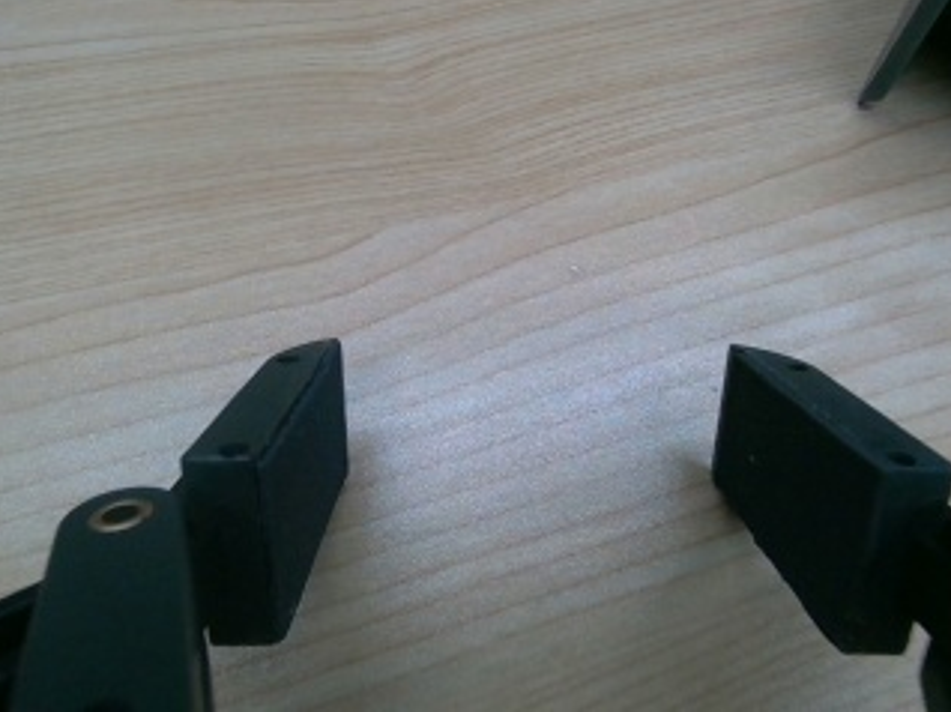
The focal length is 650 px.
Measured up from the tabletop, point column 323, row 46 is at 0.000 m.
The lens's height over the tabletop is 0.104 m.
